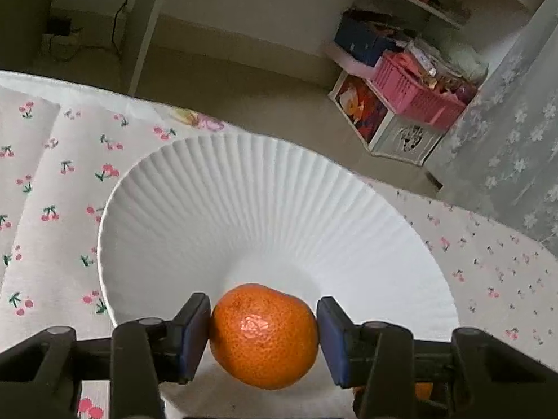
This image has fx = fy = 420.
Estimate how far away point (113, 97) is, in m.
0.318
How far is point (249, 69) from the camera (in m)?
1.293
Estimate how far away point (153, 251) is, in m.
0.201
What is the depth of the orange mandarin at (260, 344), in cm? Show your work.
Real span ≈ 3.5 cm
Opposite edges: (246, 385), (280, 291)
Span in pixels = √((280 - 246)² + (385 - 291)²) = 100 px
Depth = focal length · real span / span in pixels = 420 · 3.5 / 100 = 14.7 cm
